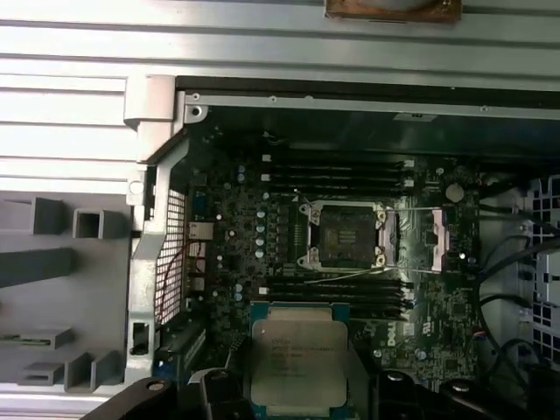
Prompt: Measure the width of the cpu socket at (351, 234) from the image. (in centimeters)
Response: 9.3 cm

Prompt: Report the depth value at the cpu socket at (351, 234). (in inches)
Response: 14.4 in

